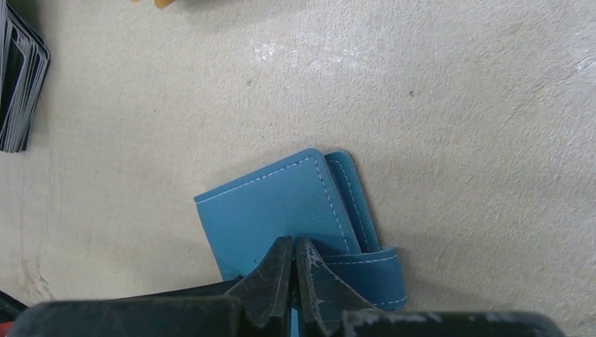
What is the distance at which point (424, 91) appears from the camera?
0.130 m

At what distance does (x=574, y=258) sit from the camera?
11.8 cm

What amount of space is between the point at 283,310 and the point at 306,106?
0.304ft

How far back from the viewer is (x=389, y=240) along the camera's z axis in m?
0.147

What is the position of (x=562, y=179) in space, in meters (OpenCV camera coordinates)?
(0.082, 0.004, 0.116)

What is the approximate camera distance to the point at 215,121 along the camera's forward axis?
0.578ft

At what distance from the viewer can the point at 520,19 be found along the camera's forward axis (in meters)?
0.113

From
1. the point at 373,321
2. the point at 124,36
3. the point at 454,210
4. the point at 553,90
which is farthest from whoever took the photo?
the point at 124,36

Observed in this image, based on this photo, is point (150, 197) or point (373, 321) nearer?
point (373, 321)

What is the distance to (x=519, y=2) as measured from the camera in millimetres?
112

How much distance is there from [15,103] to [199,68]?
0.463ft

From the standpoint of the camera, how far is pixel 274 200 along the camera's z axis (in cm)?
15.5

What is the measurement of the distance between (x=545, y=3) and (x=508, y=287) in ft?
0.302

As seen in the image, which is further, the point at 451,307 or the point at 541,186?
the point at 451,307

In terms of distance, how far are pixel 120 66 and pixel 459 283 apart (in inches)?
7.52

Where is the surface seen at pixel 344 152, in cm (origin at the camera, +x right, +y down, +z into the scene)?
(1.8, -0.6, 14.7)

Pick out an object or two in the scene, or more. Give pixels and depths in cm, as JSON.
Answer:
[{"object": "teal card holder", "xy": [272, 205], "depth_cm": 15.6}]

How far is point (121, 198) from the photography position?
8.79 inches
